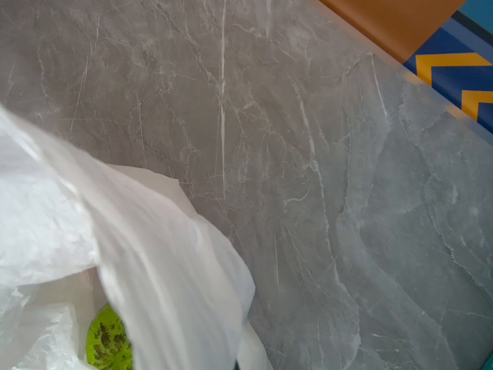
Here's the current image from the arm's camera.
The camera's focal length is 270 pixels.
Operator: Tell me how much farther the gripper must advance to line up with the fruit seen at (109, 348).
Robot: 114 millimetres
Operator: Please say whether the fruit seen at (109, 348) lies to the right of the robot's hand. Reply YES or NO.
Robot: NO
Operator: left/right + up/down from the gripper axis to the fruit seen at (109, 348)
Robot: 104 millimetres to the left / 173 millimetres down
